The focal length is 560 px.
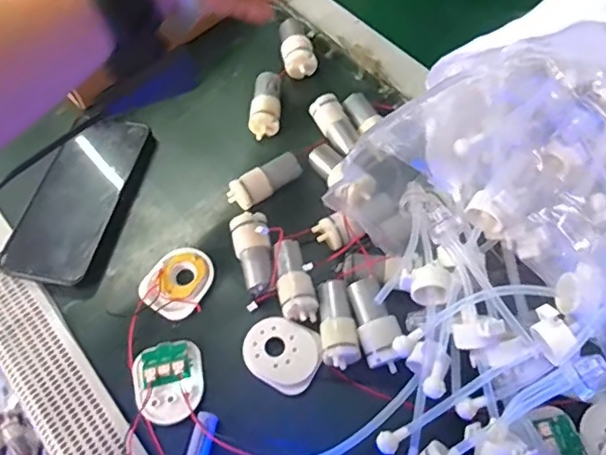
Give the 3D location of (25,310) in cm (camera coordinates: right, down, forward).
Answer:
(-22.0, 6.6, 44.1)

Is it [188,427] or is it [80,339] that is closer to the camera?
[188,427]

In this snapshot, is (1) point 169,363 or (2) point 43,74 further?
(1) point 169,363

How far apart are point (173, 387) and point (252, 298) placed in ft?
0.285

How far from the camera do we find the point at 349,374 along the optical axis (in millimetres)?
404

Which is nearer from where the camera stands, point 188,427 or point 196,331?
point 188,427

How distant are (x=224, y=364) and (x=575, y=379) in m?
0.237

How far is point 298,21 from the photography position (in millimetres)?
563

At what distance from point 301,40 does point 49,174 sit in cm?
26.2

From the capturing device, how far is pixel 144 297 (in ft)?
1.429

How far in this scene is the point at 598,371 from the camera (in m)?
0.320

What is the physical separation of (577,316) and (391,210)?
15.6 cm

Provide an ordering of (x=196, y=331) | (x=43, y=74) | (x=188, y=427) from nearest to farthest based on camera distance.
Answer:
1. (x=43, y=74)
2. (x=188, y=427)
3. (x=196, y=331)

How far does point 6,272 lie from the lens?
0.449 metres

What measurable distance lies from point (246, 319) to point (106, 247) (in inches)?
5.32

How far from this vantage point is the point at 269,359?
1.334ft

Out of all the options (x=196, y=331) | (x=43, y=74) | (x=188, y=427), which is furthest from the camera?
(x=196, y=331)

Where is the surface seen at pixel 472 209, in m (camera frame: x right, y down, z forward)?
(0.116, -0.013, 0.380)

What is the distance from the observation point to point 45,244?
453 mm

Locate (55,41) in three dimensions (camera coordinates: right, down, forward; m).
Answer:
(-0.143, -0.108, 0.322)

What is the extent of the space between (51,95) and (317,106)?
0.755ft

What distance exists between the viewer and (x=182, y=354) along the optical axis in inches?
16.20

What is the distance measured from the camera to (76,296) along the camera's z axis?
449 millimetres
